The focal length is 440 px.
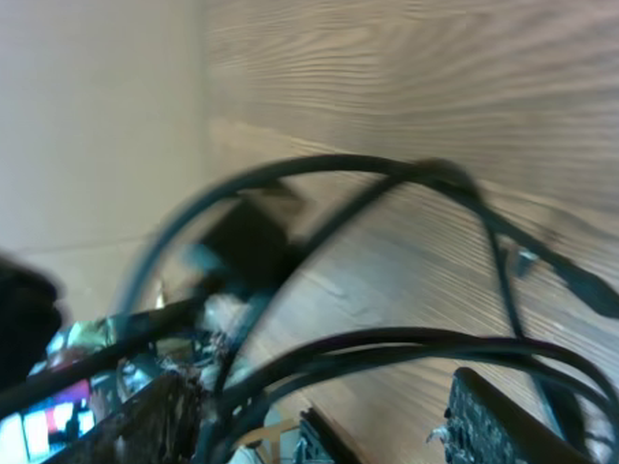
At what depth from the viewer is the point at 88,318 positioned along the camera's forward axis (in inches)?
33.43

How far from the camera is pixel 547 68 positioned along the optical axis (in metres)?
0.28

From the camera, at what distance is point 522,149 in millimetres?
302

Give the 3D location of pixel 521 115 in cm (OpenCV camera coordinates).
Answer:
(14.8, -8.1, 29.9)

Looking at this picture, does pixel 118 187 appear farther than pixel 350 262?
Yes

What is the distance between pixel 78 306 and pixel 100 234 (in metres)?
0.14

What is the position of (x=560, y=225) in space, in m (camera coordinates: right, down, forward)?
(0.167, -0.004, 0.286)

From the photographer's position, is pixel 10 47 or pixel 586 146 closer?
pixel 586 146

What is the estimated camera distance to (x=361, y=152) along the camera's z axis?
1.504ft

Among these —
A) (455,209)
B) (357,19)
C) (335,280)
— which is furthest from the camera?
(335,280)

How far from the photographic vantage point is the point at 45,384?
0.14 metres

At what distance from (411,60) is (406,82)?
1.9 cm

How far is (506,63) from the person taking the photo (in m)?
0.30

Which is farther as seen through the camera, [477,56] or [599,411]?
[477,56]

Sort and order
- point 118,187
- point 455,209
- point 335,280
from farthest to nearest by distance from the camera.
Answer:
1. point 118,187
2. point 335,280
3. point 455,209

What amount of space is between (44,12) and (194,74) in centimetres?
24.0

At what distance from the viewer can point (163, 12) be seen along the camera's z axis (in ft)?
2.51

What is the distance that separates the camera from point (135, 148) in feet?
2.65

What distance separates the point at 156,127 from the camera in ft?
2.67

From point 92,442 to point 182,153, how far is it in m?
0.83

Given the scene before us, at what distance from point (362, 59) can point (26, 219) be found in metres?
0.62

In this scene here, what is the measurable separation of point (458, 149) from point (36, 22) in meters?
0.68

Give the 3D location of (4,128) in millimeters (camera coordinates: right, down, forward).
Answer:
(-469, -160, 701)
